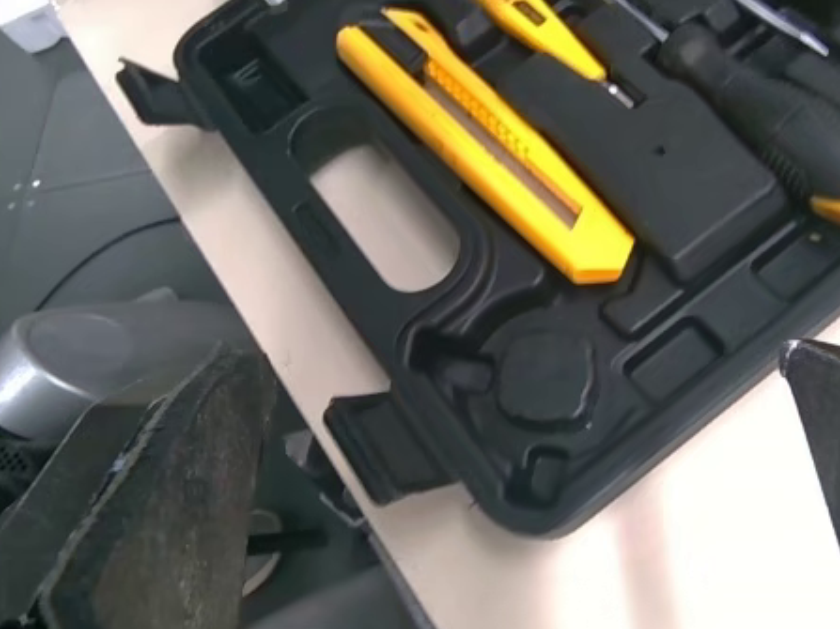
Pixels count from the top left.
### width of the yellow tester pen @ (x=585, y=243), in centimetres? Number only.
2.7

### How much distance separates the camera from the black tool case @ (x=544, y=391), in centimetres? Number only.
20.1

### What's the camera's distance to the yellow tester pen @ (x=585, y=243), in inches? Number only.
8.5

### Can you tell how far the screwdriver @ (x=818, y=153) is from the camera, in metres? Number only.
0.201

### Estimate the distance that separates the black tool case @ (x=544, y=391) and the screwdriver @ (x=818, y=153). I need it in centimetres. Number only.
10.0

